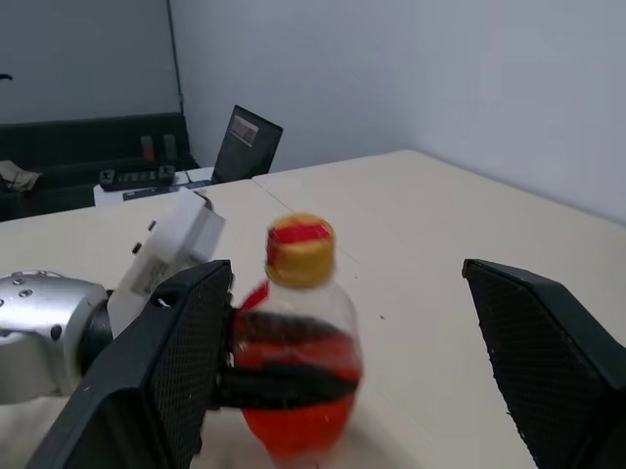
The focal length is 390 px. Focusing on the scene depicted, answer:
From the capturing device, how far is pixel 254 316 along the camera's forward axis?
0.177 meters

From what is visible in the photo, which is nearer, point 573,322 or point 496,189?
point 573,322

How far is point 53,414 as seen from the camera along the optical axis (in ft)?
0.896

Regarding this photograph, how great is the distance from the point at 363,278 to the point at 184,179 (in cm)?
78.5

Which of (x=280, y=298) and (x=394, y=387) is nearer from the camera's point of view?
(x=280, y=298)

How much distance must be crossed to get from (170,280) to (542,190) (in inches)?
28.06

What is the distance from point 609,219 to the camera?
56.6 centimetres

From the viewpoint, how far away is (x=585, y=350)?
0.062 metres

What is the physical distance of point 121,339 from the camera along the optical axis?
0.065 meters

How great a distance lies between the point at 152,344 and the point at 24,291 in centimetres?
17.2

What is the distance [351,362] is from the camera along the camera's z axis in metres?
0.183

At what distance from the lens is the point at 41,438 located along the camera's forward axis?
25.7 centimetres

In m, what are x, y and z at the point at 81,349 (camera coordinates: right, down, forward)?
(-0.112, 0.057, 0.190)

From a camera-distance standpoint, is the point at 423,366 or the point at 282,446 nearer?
the point at 282,446

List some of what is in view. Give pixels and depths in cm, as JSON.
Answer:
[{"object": "cap", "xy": [300, 250], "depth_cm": 15.8}]

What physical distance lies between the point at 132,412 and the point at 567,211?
2.253 feet

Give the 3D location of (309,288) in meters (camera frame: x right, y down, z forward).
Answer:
(0.001, 0.023, 0.168)

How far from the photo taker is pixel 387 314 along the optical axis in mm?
374
